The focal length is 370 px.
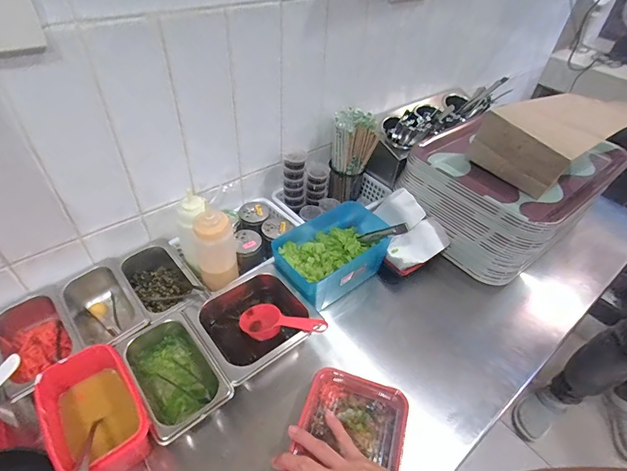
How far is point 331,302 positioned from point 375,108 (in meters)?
0.50

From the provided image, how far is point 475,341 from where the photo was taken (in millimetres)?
671

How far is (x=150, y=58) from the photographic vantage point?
0.53 meters

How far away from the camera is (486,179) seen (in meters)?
0.73

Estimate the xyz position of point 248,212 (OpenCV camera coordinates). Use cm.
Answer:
(-13.3, -4.8, 76.2)

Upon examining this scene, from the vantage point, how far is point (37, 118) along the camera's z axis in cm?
49.0

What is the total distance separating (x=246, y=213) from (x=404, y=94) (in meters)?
0.53

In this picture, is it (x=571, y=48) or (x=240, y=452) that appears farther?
(x=571, y=48)

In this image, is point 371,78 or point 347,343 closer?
point 347,343

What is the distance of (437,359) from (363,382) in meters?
0.16

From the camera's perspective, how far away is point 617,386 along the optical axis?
126.9 centimetres

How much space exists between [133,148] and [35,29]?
7.44 inches

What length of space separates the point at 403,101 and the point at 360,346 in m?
0.64

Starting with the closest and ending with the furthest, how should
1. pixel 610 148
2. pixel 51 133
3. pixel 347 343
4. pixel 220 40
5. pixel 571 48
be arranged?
pixel 51 133 → pixel 220 40 → pixel 347 343 → pixel 610 148 → pixel 571 48

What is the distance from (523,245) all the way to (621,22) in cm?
164.6

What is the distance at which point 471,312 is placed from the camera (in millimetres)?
722

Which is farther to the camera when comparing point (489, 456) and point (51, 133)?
point (489, 456)

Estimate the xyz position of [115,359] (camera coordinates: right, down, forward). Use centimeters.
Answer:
(-28.2, 17.5, 52.8)

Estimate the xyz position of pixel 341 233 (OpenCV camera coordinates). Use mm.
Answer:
(53, -4, 710)

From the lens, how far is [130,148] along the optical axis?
58.5 centimetres

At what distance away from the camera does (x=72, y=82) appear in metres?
0.49

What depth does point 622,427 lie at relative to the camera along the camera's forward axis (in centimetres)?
127.0

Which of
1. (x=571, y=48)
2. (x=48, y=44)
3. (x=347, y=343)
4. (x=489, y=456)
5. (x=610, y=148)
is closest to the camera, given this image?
(x=48, y=44)
